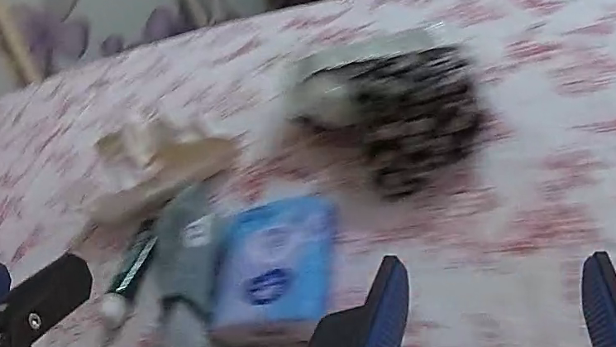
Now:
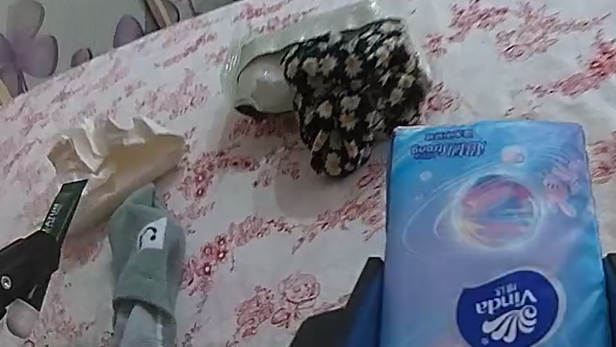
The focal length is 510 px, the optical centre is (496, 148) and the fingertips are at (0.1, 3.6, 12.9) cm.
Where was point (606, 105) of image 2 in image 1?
out of view
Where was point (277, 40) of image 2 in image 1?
[339, 57]
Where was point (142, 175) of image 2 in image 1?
[191, 173]
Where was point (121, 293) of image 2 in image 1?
[166, 290]
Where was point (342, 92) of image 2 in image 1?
[408, 115]
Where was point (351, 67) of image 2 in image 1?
[419, 92]
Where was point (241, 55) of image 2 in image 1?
[302, 66]
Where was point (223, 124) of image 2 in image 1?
[276, 131]
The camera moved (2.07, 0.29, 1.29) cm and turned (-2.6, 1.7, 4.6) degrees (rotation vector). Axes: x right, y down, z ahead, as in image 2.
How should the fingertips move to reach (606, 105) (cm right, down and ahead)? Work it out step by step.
Match in image 1: out of view, so can't triangulate
Depth ≈ 25.4 cm
Right of the camera = (x - centre x) * depth / focal length = (606 - 496) * 25.4 / 510 = 5.5 cm
Down from the camera = (y - centre y) * depth / focal length = (105 - 148) * 25.4 / 510 = -2.1 cm
From the fingertips = (right, down, depth) - fingertips = (5.5, -2.1, 25.4) - (0.1, 3.6, 12.9) = (5.4, -5.7, 12.5) cm
Between the fingers? no
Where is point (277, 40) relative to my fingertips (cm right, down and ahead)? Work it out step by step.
Match in image 1: (339, 57)
Lens distortion: too large to triangulate
Depth ≈ 27.0 cm
Right of the camera ≈ -12.6 cm
Down from the camera ≈ -6.2 cm
From the fingertips = (right, down, depth) - fingertips = (-12.6, -6.2, 27.0) - (0.1, 3.6, 12.9) = (-12.7, -9.8, 14.1) cm
Between the fingers? no
